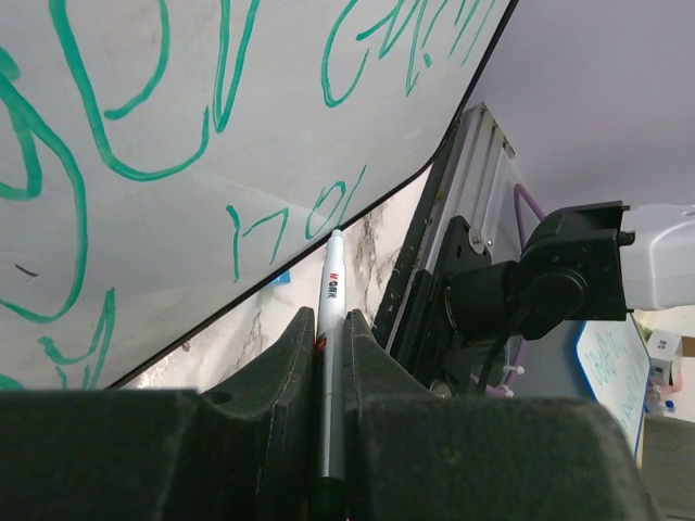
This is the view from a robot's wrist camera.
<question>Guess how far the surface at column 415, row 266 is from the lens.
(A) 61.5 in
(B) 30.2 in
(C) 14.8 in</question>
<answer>C</answer>
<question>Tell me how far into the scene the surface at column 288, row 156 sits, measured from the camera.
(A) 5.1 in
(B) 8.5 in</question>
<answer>A</answer>
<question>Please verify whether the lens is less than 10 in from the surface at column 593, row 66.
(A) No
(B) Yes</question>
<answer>A</answer>
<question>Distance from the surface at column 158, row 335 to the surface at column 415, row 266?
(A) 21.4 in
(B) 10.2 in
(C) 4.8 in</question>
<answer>B</answer>
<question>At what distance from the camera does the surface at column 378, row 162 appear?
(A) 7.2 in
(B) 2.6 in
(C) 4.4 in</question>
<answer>A</answer>
